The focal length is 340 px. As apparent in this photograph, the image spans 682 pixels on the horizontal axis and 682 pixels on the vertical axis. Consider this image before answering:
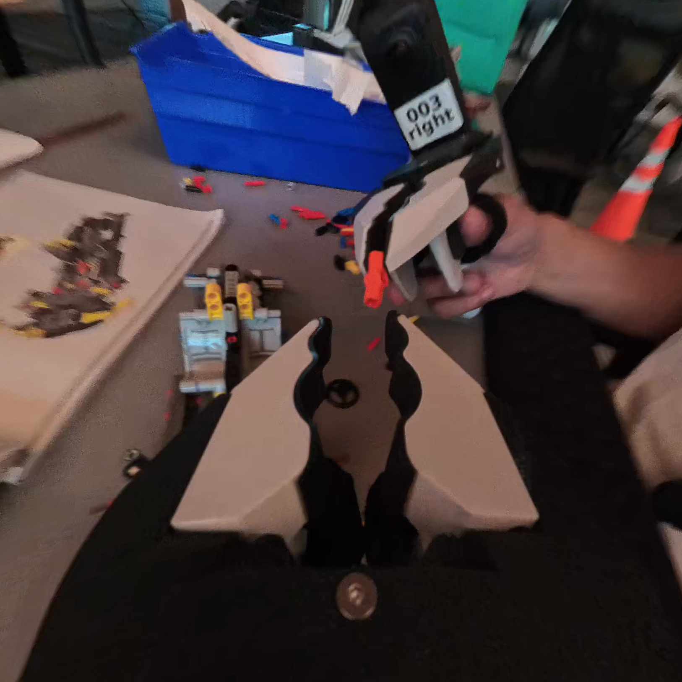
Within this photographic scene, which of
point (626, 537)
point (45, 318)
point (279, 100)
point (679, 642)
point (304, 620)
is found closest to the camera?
point (304, 620)

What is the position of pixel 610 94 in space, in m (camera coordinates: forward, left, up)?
(0.905, -0.729, 0.658)

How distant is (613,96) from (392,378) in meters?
1.251

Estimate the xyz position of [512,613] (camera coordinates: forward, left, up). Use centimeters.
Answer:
(4.4, -2.4, -3.9)

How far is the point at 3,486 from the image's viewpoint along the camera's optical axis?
0.549ft

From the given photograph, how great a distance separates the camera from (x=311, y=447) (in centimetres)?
7.8

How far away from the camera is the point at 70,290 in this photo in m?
0.259

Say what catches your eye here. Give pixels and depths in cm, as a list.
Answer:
- partly built lego model [230,333]: 20.0 cm
- open instruction booklet [47,289]: 25.6 cm
- blue bin [264,132]: 40.2 cm

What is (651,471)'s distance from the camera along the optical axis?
0.731ft

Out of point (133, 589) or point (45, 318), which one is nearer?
point (133, 589)

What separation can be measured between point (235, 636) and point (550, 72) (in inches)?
58.86

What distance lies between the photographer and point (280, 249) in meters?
0.341

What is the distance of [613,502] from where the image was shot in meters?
0.181

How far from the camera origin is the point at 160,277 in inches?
11.17

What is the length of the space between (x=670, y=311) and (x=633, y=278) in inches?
2.01

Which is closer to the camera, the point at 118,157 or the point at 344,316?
the point at 344,316

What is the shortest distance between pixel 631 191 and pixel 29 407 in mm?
2375

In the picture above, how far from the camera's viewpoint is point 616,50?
0.908m
